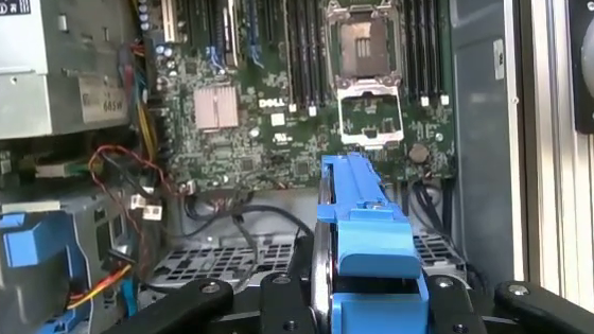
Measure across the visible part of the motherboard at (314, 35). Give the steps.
True size ≈ 31.5 cm
Edge pixels: (150, 45), (448, 28)
Size in pixels = √((448 - 150)² + (45 - 28)²) = 298 px
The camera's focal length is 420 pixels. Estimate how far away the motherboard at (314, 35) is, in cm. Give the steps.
Depth = focal length · true size / size in pixels = 420 · 31.5 / 298 = 44.4 cm
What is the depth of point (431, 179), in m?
0.474
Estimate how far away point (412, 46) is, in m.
0.442
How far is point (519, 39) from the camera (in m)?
0.298
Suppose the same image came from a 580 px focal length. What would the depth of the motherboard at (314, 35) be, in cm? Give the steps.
Depth = focal length · true size / size in pixels = 580 · 31.5 / 298 = 61.3 cm
